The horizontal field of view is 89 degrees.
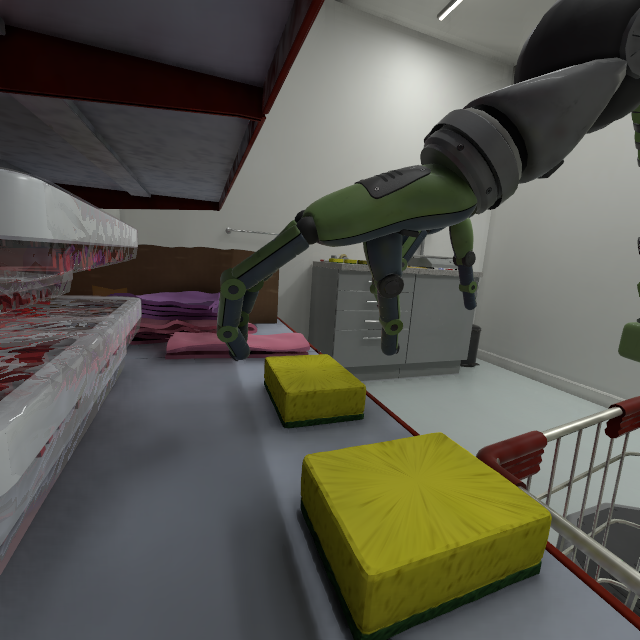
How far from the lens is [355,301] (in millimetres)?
2193

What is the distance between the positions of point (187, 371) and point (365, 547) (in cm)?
28.3

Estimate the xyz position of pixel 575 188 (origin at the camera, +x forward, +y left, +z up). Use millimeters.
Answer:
(2426, -1926, 991)

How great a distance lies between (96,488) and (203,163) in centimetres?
67.9

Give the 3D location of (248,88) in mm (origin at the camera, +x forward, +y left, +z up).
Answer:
(356, 79, 256)

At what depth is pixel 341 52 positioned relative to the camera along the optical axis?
2373mm

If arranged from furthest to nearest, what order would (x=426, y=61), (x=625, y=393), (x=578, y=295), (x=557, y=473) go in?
1. (x=426, y=61)
2. (x=578, y=295)
3. (x=625, y=393)
4. (x=557, y=473)

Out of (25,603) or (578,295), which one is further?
(578,295)

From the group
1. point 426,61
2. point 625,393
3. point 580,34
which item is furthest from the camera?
point 426,61

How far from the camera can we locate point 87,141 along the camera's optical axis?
551 millimetres

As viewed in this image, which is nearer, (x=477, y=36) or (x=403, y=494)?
(x=403, y=494)

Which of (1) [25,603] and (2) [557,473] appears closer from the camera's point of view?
(1) [25,603]

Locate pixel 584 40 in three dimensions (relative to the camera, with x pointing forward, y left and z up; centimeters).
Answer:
(16.6, -13.6, 14.4)

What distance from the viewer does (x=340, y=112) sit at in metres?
2.454

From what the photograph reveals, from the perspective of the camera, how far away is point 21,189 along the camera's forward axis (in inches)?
3.94

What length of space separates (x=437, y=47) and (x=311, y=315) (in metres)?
2.409

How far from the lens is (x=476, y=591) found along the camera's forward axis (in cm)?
12.4

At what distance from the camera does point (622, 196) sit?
2157 mm

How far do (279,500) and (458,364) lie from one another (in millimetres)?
2824

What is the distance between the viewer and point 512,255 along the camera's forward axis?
2918 millimetres

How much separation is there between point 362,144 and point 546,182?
1.538m

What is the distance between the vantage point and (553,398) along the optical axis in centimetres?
234.5

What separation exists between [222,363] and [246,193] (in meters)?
2.226
